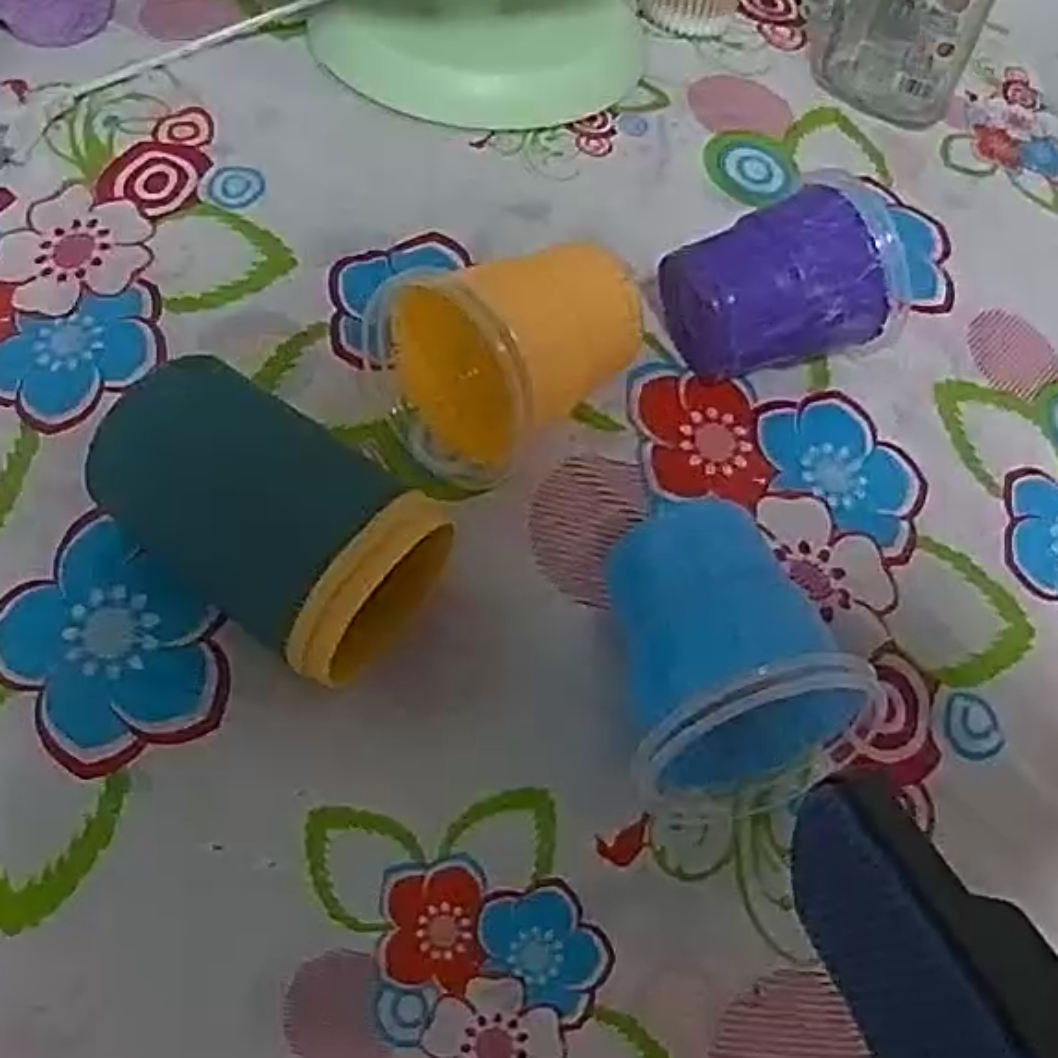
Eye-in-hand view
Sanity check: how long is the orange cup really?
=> Maybe 3.5 inches.
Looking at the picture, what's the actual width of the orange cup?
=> Roughly 2.4 inches.
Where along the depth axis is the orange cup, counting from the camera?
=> That's 13.7 inches.
